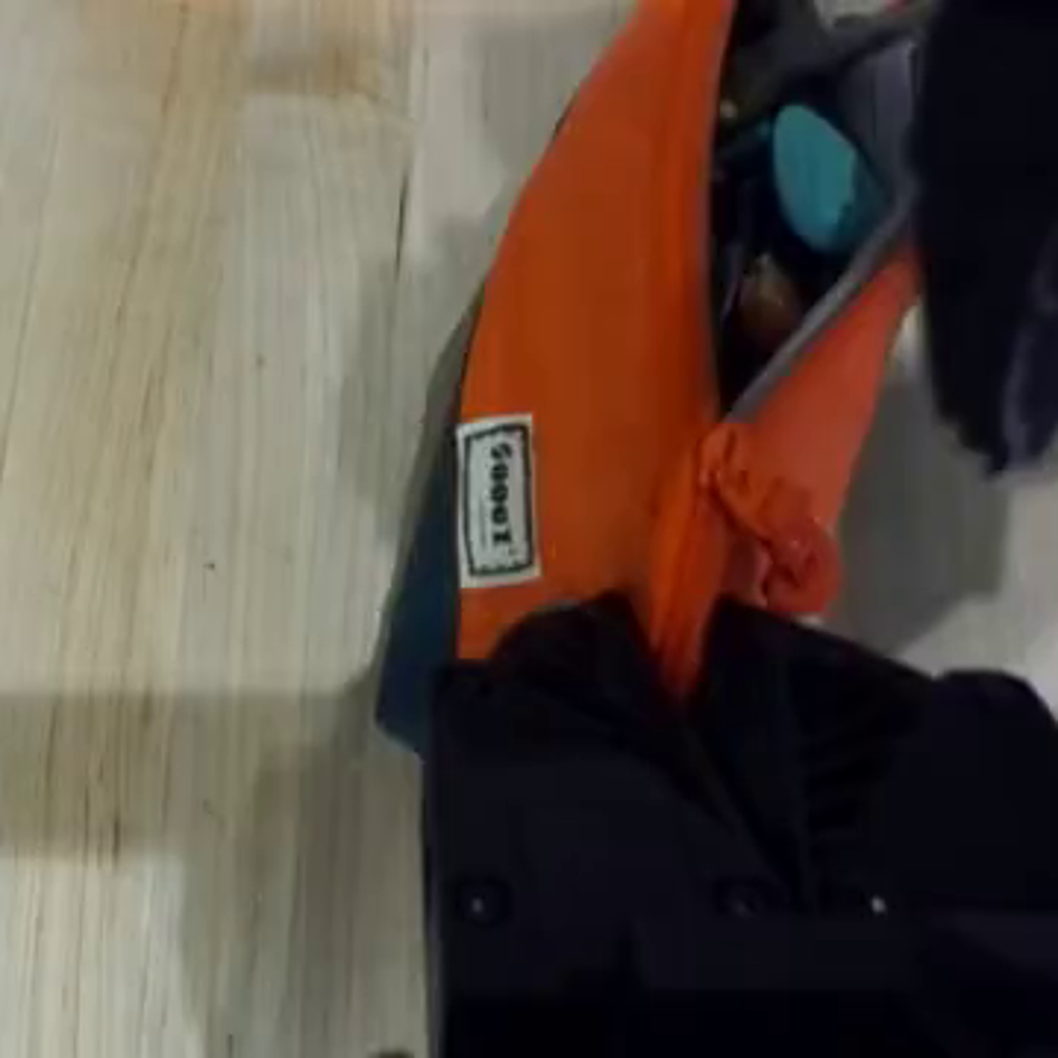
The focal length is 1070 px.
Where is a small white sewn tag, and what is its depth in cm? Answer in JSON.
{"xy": [495, 439], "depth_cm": 21.1}
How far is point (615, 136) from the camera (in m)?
0.21
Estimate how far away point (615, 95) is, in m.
0.21
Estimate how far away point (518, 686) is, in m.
0.16
